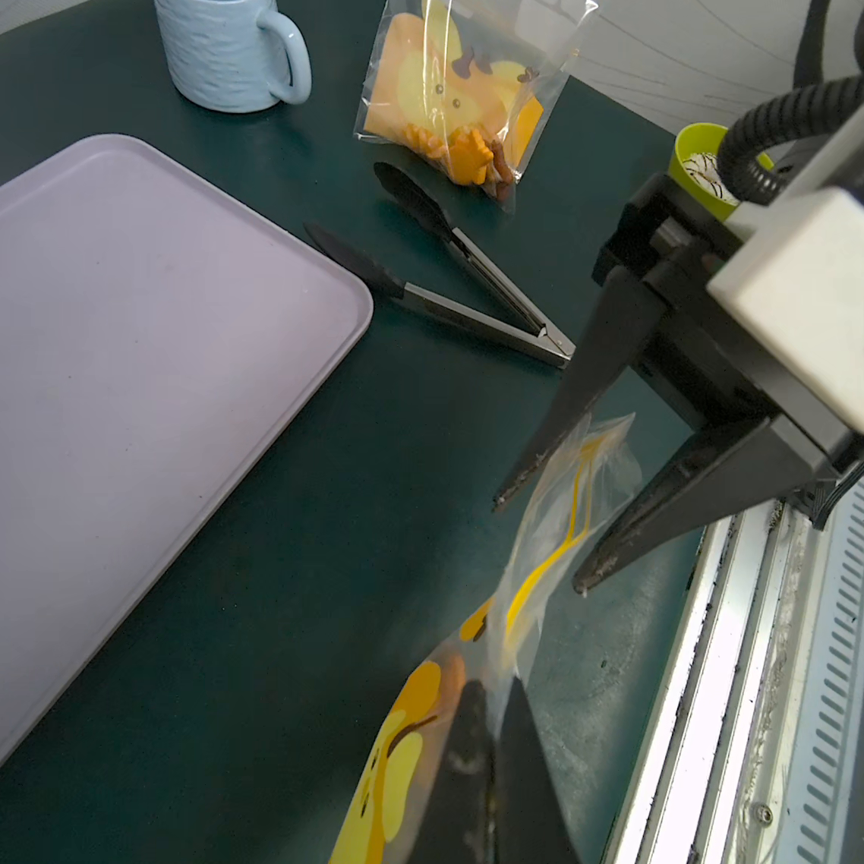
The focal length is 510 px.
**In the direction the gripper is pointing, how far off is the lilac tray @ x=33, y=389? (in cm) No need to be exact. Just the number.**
23

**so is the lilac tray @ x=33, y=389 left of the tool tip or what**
Yes.

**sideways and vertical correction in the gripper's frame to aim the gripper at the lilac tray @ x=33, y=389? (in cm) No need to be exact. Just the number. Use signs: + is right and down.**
-29, 4

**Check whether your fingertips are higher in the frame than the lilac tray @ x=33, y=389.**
No.

